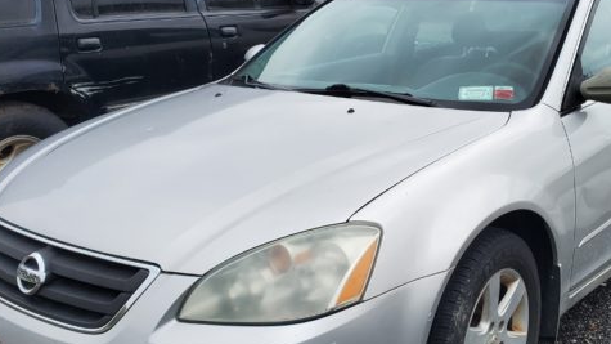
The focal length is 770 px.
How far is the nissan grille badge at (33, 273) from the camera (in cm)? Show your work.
Opposite edges: (32, 252), (32, 295)
Real size: about 11.2 cm
Size in pixels = 295 - 252 = 43 px
Depth = focal length * real size / size in pixels = 770 * 11.2 / 43 = 200.6 cm
